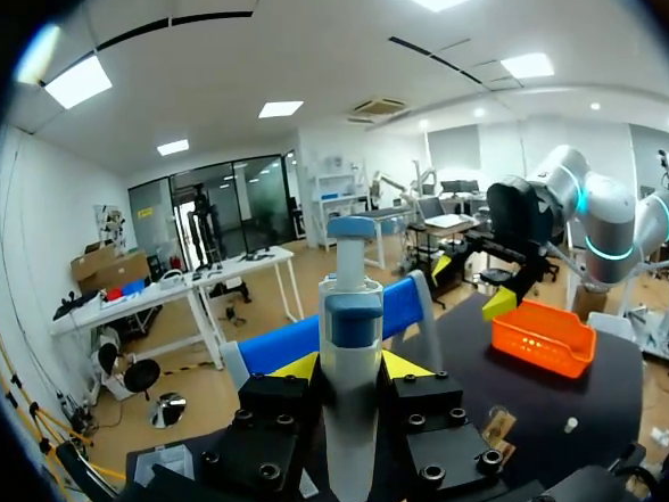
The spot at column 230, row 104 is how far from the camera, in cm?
263.3 cm.

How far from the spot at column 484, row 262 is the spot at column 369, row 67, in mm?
2971 mm.

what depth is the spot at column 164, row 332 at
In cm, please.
225.1 cm.

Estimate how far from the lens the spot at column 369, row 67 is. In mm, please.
2208 mm.

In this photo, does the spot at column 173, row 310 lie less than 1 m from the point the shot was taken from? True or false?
False.

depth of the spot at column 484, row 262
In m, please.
2.943 m.

